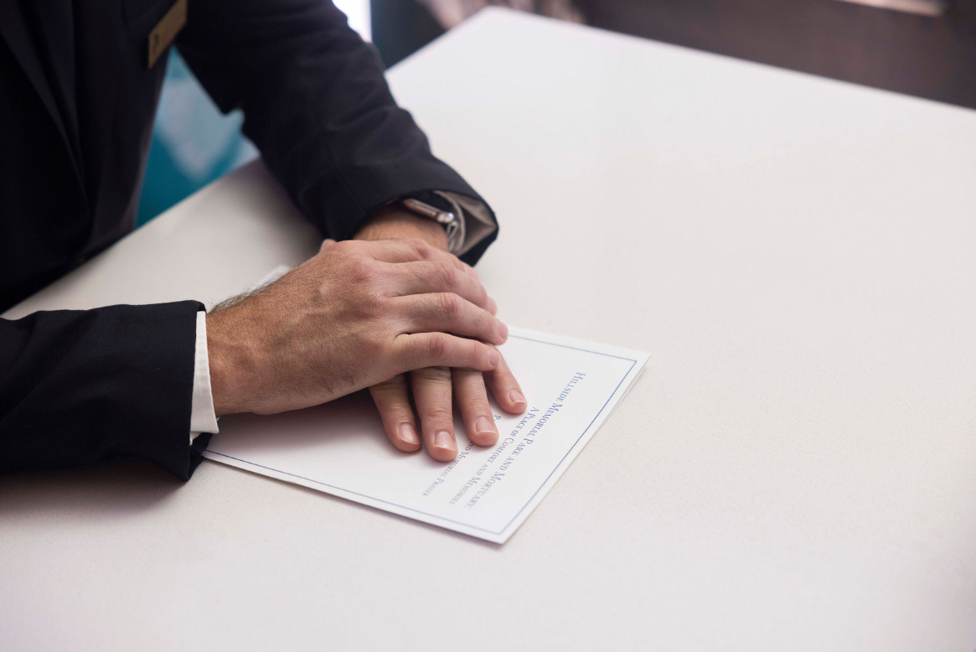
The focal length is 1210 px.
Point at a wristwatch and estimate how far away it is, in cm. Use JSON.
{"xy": [439, 214], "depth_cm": 89.7}
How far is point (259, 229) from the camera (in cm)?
93.7
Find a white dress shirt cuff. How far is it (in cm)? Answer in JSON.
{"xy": [201, 385], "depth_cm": 70.2}
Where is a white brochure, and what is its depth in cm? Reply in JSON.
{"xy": [466, 480], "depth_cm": 68.7}
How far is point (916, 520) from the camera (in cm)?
65.9
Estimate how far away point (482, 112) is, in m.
1.12
